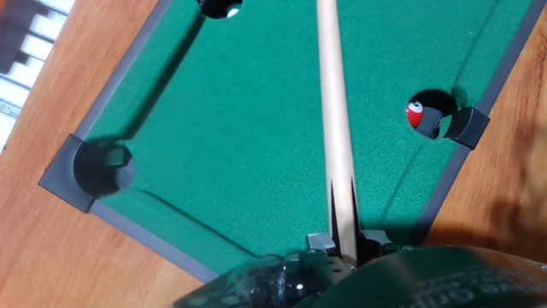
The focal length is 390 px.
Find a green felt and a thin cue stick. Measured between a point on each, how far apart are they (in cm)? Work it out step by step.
Green felt: at (226, 195), depth ≈ 26.4 cm
Thin cue stick: at (344, 227), depth ≈ 17.1 cm
Difference in the image plane ≈ 6.5 cm
Depth difference = 26.4 - 17.1 = 9.3 cm
Total distance = √(difference in the image plane² + depth difference²) = √(6.5² + 9.3²) = 11.3 cm
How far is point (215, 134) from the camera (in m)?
0.270
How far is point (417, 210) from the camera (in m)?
0.243
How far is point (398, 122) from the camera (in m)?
0.268
